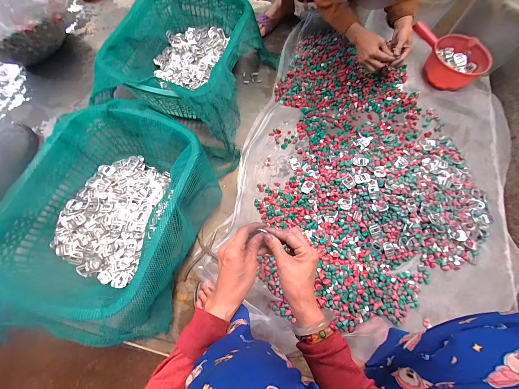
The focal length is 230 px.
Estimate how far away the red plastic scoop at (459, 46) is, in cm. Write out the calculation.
Opposite edges: (424, 62), (492, 62)
Physical size ≈ 24.8 cm
Apparent size = 492 - 424 = 68 px
Depth = focal length * physical size / apparent size = 230 * 24.8 / 68 = 83.9 cm
